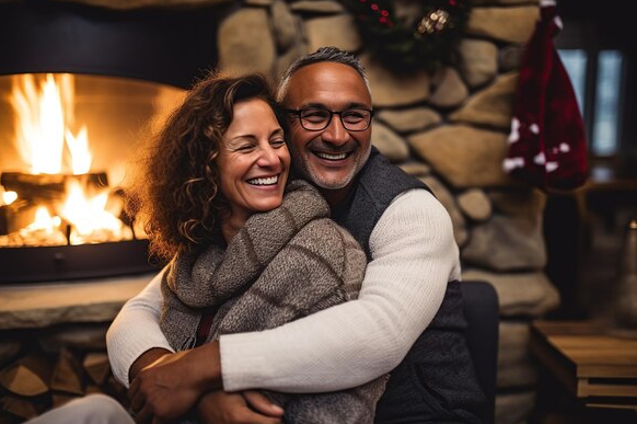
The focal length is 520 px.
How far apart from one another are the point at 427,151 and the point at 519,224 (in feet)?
1.46

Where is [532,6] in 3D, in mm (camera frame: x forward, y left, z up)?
(1893, -771, 742)

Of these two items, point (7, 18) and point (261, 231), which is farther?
point (7, 18)

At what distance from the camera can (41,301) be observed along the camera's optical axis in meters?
1.69

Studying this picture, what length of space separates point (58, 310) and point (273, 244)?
3.16 feet

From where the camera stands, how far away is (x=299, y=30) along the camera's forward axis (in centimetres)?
192

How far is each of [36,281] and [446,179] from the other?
1.54 meters

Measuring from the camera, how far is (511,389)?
197cm

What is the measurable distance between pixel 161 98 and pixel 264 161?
1.09m

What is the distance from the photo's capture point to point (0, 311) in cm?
162

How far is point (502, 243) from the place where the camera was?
197 cm

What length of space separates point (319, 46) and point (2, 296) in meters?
1.39

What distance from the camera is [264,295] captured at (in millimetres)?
1068

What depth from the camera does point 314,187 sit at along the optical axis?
1.29 m

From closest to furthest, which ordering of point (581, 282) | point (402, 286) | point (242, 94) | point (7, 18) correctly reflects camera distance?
1. point (402, 286)
2. point (242, 94)
3. point (7, 18)
4. point (581, 282)

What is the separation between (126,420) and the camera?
2.98 feet

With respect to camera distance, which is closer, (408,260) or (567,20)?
(408,260)

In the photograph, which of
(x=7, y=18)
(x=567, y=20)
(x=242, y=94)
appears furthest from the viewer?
(x=567, y=20)

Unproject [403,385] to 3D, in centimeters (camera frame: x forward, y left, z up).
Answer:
(117, -19, -39)

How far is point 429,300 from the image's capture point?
1.07 metres

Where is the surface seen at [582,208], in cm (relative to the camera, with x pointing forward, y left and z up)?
(235, -119, 1)

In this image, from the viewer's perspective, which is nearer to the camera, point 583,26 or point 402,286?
point 402,286

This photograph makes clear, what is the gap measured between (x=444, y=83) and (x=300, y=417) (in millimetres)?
1369
